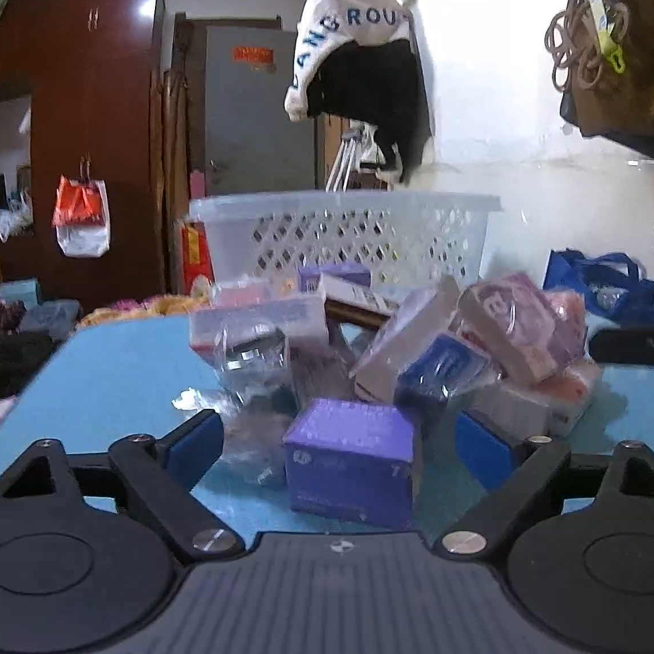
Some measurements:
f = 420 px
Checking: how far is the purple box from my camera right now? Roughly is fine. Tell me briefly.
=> 15 cm from the camera.
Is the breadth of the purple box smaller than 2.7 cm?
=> no
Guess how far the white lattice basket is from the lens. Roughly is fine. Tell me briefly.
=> The depth is 33 cm.
